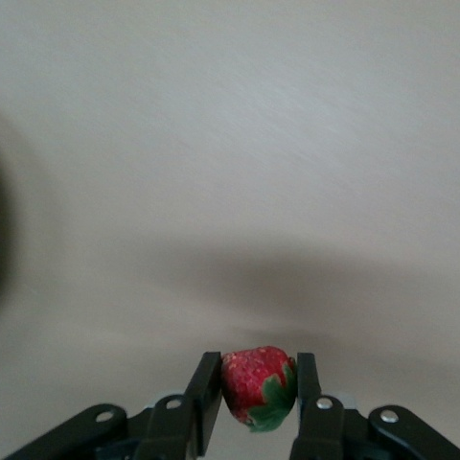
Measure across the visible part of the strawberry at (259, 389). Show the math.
True size: about 3.2 cm
Edge pixels: (259, 347), (259, 431)
Size in the image = 431 - 347 = 84 px
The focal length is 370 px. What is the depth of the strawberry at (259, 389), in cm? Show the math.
Depth = focal length * true size / size in the image = 370 * 3.2 / 84 = 14.1 cm
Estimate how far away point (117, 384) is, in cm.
24.3
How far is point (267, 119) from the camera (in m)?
0.22
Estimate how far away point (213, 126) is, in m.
0.22
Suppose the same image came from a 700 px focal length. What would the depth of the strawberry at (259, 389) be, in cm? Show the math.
Depth = focal length * true size / size in the image = 700 * 3.2 / 84 = 26.7 cm
